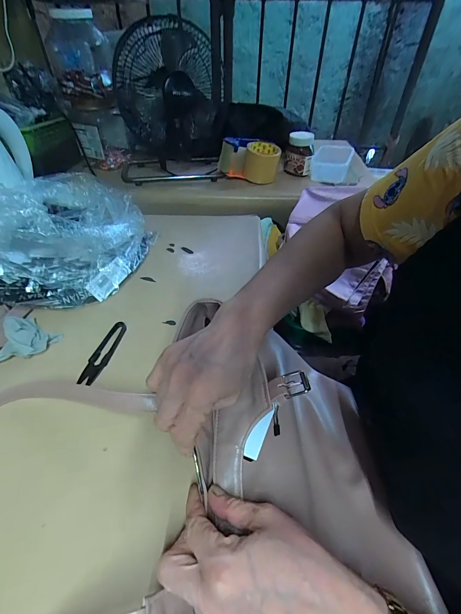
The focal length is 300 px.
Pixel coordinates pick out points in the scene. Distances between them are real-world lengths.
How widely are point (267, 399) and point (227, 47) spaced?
1296 mm

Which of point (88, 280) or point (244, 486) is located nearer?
point (244, 486)

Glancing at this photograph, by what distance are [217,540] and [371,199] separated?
1.084 feet

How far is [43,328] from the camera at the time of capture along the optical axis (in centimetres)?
41.3

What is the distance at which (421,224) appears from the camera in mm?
277

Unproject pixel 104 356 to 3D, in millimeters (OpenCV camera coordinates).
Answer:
(-159, 62, 380)

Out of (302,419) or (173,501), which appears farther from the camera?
(302,419)

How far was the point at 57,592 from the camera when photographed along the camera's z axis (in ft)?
0.736

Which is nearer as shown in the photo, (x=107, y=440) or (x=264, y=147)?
(x=107, y=440)

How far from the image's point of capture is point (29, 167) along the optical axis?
1.963 feet

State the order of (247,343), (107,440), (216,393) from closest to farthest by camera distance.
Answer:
(216,393) → (247,343) → (107,440)

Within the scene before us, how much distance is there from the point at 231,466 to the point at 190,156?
2.805 feet

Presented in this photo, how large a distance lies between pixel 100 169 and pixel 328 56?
2.206 m

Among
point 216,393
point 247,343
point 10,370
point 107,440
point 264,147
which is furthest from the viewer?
point 264,147

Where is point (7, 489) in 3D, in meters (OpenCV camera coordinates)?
(-0.203, 0.166, 0.274)

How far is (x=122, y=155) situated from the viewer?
92.2 centimetres

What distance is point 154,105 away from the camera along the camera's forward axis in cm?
70.1

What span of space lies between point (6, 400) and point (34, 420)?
44 millimetres

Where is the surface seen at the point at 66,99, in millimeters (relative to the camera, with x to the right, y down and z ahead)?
(-424, -539, 781)

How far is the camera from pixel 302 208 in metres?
0.655

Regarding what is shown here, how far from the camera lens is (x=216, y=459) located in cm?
28.2

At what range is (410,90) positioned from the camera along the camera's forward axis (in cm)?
109.0

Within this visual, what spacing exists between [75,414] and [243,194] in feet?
2.141
